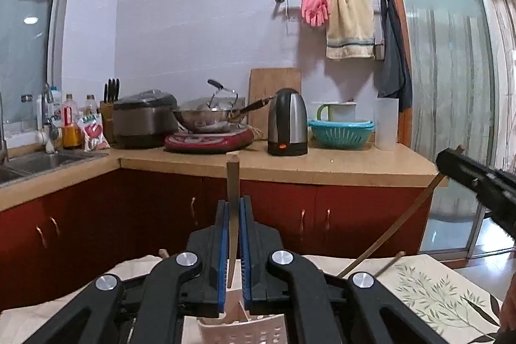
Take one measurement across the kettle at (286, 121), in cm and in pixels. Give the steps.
True size ~ 14.0 cm
Opposite edges: (268, 121), (307, 121)
Size in pixels = 307 - 268 = 39 px
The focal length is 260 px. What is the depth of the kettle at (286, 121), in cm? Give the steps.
Depth = focal length * true size / size in pixels = 260 * 14.0 / 39 = 93.3 cm
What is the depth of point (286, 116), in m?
0.863
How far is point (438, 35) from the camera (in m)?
1.138
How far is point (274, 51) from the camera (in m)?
1.253
